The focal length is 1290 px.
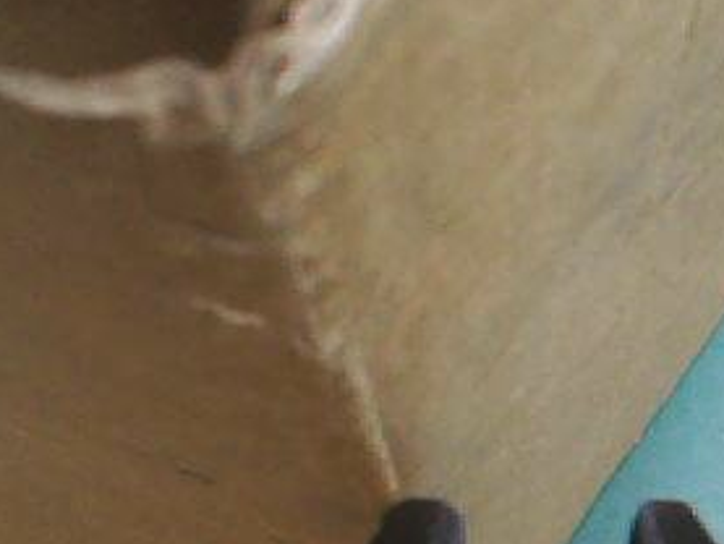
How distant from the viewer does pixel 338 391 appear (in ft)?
0.320

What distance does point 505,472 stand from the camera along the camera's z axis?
15.3 centimetres

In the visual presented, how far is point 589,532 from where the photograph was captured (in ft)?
0.758

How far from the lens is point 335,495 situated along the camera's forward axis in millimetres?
119

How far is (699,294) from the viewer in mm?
199

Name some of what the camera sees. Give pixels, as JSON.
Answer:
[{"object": "wall", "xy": [558, 158]}]

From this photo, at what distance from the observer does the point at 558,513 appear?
203 millimetres

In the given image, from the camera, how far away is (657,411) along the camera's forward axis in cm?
23.7

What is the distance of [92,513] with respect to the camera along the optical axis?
0.164m

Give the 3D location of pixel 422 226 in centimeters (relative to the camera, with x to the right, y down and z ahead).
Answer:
(0.4, -0.3, 9.1)
